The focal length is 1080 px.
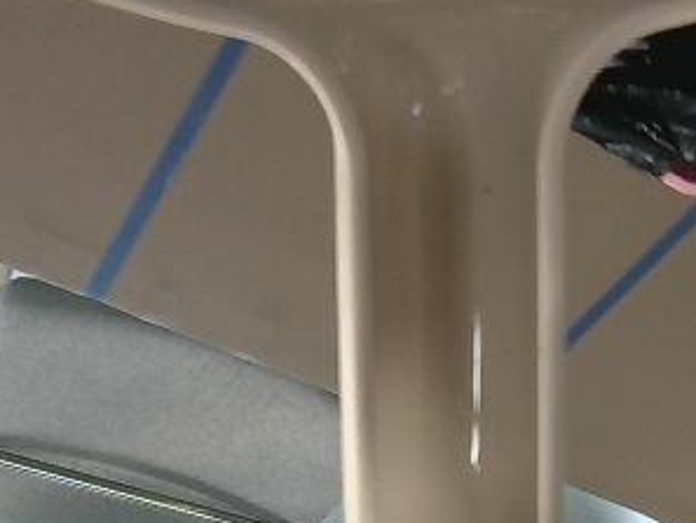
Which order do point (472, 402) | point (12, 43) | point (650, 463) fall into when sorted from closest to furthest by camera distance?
1. point (472, 402)
2. point (12, 43)
3. point (650, 463)

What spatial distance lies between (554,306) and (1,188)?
1.349 ft

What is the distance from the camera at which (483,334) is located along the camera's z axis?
5.72 inches

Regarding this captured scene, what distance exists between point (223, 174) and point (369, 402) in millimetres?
369

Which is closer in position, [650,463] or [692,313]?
[692,313]

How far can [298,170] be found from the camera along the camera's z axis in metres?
0.504

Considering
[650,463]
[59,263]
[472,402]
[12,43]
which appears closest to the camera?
[472,402]

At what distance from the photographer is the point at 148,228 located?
524 mm

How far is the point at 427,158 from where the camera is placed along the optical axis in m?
0.147

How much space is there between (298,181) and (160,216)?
6.9 centimetres

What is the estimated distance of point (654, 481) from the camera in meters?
0.642

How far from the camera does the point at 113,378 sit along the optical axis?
1.153 metres

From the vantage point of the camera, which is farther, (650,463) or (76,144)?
(650,463)

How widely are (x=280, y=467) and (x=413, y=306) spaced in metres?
1.124

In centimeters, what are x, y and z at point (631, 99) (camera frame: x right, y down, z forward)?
(9.9, -5.6, 38.3)

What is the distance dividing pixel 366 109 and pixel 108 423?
1.098 meters

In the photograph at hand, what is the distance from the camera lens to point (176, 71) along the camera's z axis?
47.6 centimetres

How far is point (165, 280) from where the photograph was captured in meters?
0.544

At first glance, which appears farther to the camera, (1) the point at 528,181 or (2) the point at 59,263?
(2) the point at 59,263

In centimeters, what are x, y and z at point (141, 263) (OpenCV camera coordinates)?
(-10.1, 0.2, 53.7)

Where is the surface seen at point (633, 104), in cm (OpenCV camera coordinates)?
(10.0, -5.5, 38.4)

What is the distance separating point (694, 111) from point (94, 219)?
279mm

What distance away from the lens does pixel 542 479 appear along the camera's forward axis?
0.144 metres
